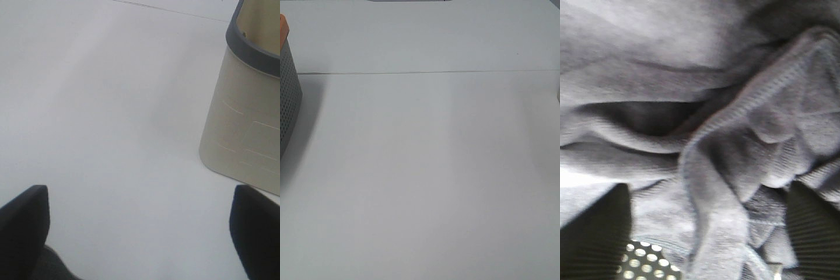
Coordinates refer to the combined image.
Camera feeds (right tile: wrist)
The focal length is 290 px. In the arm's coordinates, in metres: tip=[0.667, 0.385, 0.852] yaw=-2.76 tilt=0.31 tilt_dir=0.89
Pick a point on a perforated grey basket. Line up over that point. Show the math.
Perforated grey basket: pixel (641, 259)
Going straight down, the gripper lands at: (707, 202)
Error right in the picture ≈ -0.059 m
Error up in the picture ≈ -0.112 m
Picture right, in the arm's axes = (cos(yaw), sin(yaw)) = (cos(-2.76), sin(-2.76)) = (-0.928, -0.372)
Picture up, in the arm's axes = (-sin(yaw), cos(yaw)) = (0.372, -0.928)
Move = error right · picture right + error up · picture up = -0.059 · (-0.928, -0.372) + (-0.112) · (0.372, -0.928) = (0.013, 0.126) m
Goal = tip + move = (0.667, 0.385) + (0.013, 0.126) = (0.680, 0.511) m
Length of the move = √(0.013² + 0.126²) = 0.127 m
Lined up to begin with (within 0.02 m)? 0.127 ≥ 0.02, so no
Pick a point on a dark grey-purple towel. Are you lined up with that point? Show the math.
Dark grey-purple towel: pixel (714, 117)
Going straight down, the gripper lands at: (707, 202)
Error right in the picture ≈ -0.001 m
Error up in the picture ≈ 0.036 m
Picture right, in the arm's axes = (cos(yaw), sin(yaw)) = (cos(-2.76), sin(-2.76)) = (-0.928, -0.372)
Picture up, in the arm's axes = (-sin(yaw), cos(yaw)) = (0.372, -0.928)
Move = error right · picture right + error up · picture up = -0.001 · (-0.928, -0.372) + 0.036 · (0.372, -0.928) = (0.014, -0.033) m
Goal = tip + move = (0.667, 0.385) + (0.014, -0.033) = (0.681, 0.352) m
Length of the move = √(0.014² + (-0.033)²) = 0.036 m
Lined up (within 0.02 m)? 0.036 ≥ 0.02, so no
